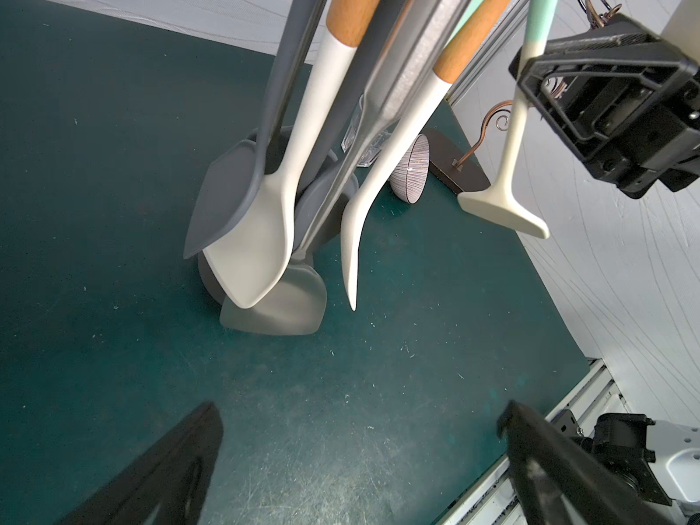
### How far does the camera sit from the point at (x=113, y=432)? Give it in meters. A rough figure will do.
Maybe 0.26 m.

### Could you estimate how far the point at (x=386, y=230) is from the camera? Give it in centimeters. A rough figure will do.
I'd say 49 cm.

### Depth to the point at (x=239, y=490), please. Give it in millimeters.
Roughly 281 mm from the viewpoint.

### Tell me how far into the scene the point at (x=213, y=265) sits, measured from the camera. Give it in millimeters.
I'd say 218 mm.

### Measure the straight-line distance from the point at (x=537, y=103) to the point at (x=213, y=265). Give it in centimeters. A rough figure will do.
It's about 23 cm.

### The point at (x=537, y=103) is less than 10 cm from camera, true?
No.

